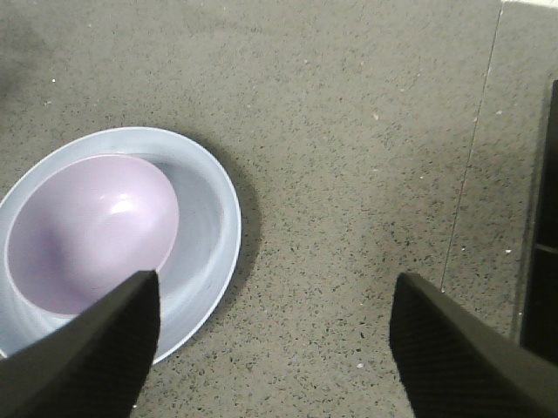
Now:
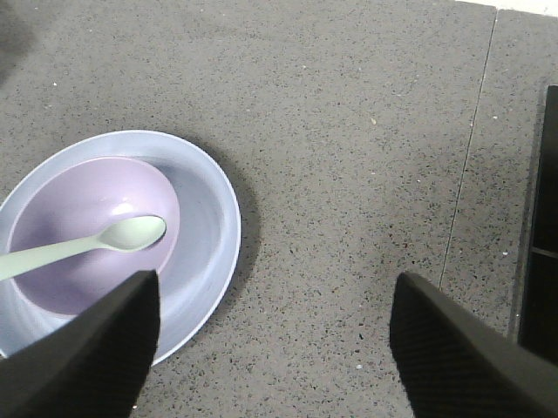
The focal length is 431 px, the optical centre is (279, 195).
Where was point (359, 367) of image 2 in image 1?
[360, 366]
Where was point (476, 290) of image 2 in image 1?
[478, 288]
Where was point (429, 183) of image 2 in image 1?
[432, 179]
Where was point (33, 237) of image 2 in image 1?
[31, 235]
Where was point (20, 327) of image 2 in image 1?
[20, 327]
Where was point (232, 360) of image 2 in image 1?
[232, 359]
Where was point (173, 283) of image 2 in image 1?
[172, 282]
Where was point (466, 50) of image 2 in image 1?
[471, 44]
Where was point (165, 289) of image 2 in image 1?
[164, 288]
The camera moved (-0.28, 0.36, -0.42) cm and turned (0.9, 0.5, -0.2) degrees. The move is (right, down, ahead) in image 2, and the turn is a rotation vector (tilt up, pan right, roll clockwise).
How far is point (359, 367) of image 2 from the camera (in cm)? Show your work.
Same point in image 1: (360, 366)
Lens distortion: small
With the camera's turn undone = (360, 366) rotated by (-0.9, -0.5, 0.2) degrees = (356, 374)
Shift in y = 374 − 367 = 7 px, too small to triangulate
Estimated depth ≈ 31.3 cm
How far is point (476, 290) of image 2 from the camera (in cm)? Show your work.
Same point in image 1: (478, 288)
Lens distortion: small
With the camera's turn undone = (478, 288) rotated by (-0.9, -0.5, 0.2) degrees = (474, 295)
Shift in y = 295 − 290 = 5 px, too small to triangulate
Estimated depth ≈ 33.1 cm
